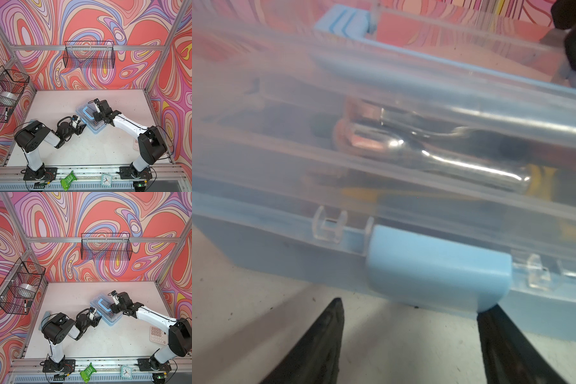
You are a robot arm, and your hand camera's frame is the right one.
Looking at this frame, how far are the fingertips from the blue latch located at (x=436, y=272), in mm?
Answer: I'd put it at 40 mm.
